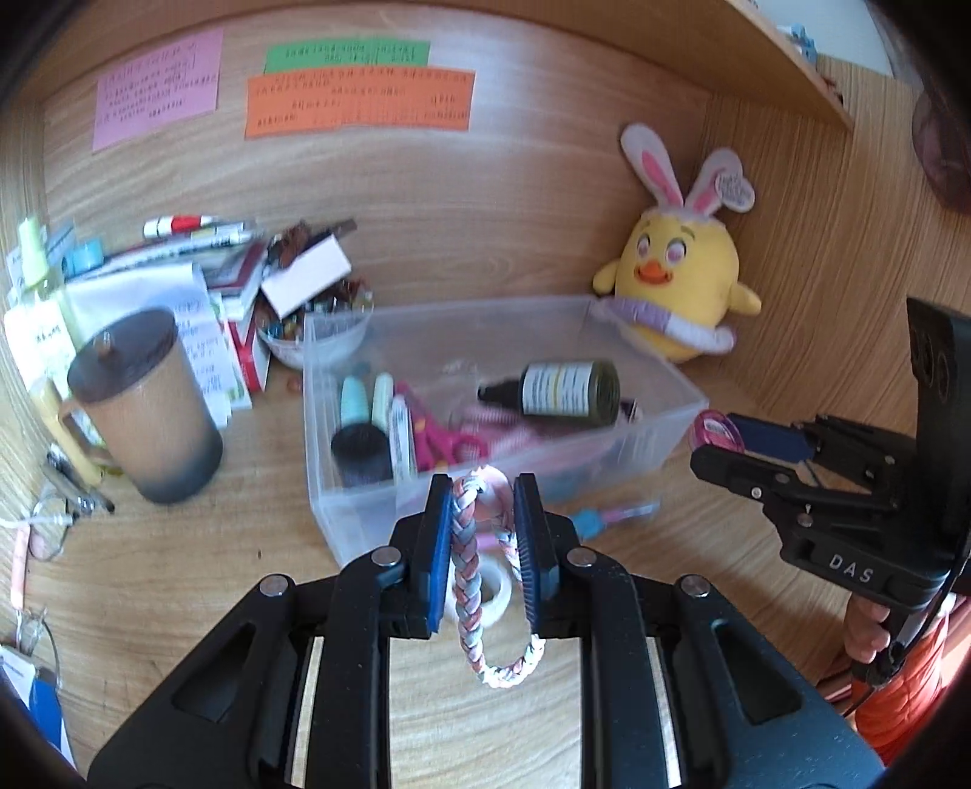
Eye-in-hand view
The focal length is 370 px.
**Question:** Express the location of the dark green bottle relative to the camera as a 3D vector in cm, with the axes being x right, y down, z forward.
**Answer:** (4.4, -0.1, 20.4)

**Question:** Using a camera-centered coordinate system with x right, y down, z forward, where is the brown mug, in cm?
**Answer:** (-19.9, 3.3, 16.8)

